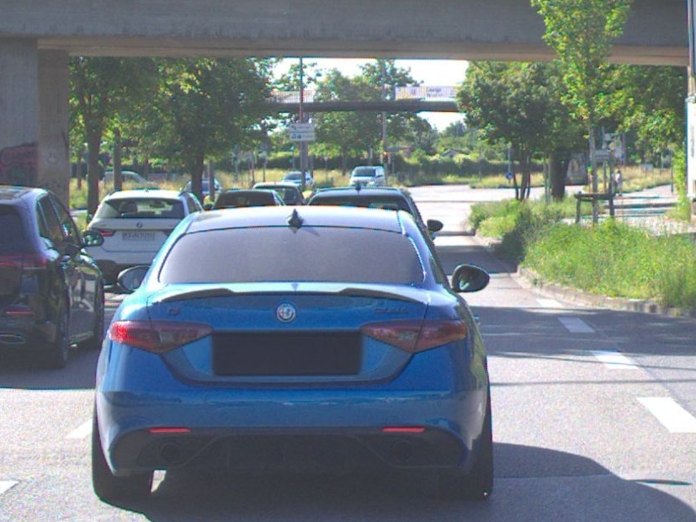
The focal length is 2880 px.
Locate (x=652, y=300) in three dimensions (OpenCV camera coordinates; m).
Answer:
(3.68, 0.48, 34.69)

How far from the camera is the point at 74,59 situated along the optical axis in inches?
2490

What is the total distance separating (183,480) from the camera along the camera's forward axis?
12.8 m

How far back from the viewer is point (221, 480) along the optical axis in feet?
41.2

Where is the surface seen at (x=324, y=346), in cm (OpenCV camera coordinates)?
(-10, 37, 1244)

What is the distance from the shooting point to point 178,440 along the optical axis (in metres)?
12.4

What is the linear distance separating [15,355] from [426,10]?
40940mm

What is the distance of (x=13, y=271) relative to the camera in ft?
74.7

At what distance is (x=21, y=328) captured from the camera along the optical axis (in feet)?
74.7

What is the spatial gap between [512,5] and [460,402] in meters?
52.6

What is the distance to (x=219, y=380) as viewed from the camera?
40.9 feet

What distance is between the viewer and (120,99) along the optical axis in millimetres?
78691

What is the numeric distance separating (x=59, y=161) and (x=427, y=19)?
9506 mm

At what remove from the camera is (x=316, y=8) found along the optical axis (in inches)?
2398

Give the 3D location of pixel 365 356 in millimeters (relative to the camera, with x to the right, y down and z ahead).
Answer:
(77, 407, 12345)

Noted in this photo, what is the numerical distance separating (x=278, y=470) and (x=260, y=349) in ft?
1.71
